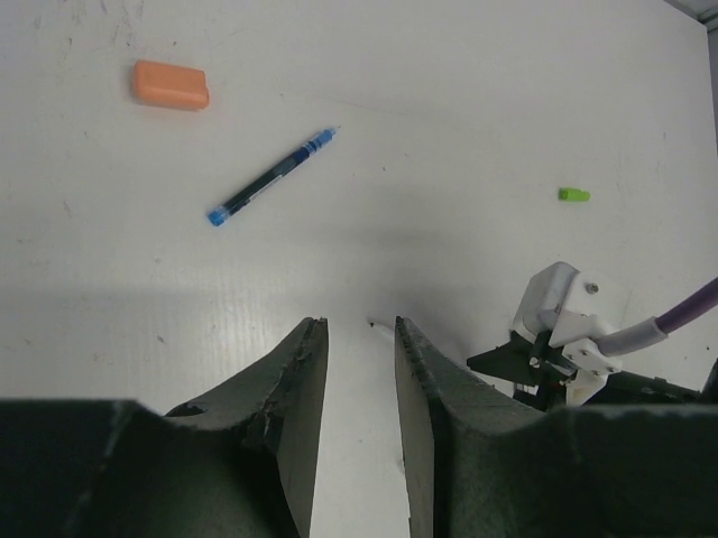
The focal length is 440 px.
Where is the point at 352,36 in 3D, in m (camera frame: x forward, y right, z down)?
(0.350, -0.005, -0.190)

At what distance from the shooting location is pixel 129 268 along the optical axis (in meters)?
0.259

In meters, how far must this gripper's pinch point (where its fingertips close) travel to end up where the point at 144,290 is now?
0.171

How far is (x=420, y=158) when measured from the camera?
376 mm

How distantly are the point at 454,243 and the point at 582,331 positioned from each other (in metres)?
0.185

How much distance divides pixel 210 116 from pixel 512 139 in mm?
295

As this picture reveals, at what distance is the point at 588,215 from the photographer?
0.497m

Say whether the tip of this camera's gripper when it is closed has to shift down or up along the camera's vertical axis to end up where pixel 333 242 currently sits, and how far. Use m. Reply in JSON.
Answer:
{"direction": "up", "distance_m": 0.041}

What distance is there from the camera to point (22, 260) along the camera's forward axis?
0.233 m

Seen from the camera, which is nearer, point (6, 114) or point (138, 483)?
point (138, 483)

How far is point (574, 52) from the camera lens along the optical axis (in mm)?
505

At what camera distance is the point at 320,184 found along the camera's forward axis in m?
0.326

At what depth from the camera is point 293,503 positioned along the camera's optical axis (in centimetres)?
8.3

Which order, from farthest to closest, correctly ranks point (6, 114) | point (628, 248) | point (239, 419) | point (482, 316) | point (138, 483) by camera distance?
point (628, 248), point (482, 316), point (6, 114), point (239, 419), point (138, 483)

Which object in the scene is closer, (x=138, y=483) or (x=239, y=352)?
(x=138, y=483)

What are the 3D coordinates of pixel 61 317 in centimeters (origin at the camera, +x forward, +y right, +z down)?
(24.0, -16.4, 2.4)

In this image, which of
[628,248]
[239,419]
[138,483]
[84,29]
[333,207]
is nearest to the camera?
[138,483]

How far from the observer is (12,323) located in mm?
229

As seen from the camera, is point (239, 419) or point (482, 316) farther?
point (482, 316)

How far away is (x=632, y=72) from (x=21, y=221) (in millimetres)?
676

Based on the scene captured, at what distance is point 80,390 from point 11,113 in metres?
0.155

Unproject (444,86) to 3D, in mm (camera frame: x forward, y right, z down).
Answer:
(397, 77, -169)

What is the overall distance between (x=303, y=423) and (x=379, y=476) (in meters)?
0.273

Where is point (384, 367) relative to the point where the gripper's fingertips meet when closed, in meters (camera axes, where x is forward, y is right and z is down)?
(0.195, 0.019, 0.055)

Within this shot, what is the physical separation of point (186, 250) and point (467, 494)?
25.5 cm

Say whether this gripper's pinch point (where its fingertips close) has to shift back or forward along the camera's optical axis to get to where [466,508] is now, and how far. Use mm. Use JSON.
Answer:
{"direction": "back", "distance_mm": 91}

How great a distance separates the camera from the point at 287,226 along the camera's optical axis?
1.020 ft
